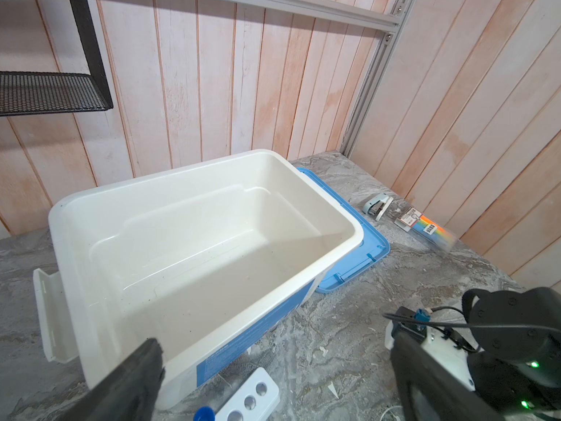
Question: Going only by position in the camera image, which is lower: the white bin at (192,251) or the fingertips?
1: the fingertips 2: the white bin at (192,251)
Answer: 1

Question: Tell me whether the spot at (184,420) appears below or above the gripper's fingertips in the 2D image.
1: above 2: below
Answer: 2

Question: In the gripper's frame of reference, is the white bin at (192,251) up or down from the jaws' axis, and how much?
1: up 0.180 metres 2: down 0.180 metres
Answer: 2

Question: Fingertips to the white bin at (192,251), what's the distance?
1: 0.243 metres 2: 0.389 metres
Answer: 2

